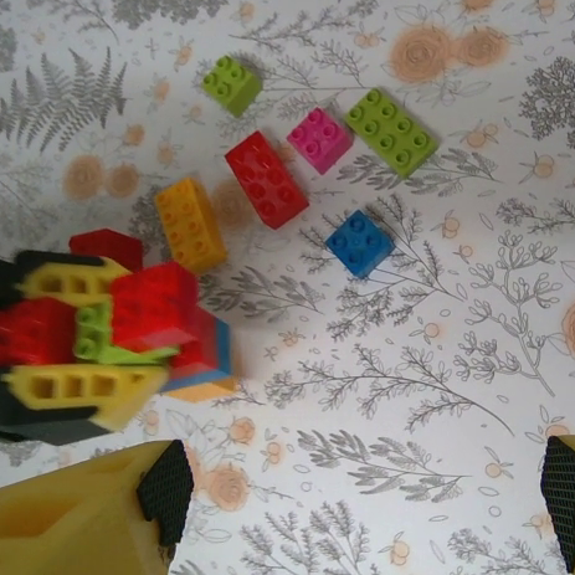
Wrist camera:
* **the small light green brick at 231,83 grip opening (m):** 0.04
* **sensor-to-small light green brick at 231,83 distance (m):** 0.36
